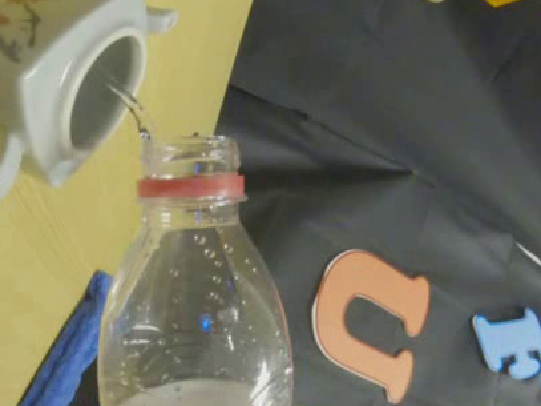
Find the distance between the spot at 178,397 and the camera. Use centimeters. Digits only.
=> 10.5
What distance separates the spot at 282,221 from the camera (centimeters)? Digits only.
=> 85.0
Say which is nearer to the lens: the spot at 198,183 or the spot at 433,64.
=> spot at 198,183
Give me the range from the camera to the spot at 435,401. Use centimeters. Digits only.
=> 75.0
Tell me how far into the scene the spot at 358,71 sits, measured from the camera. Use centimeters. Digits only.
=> 97.8
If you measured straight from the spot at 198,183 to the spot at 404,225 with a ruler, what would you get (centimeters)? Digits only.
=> 89.9
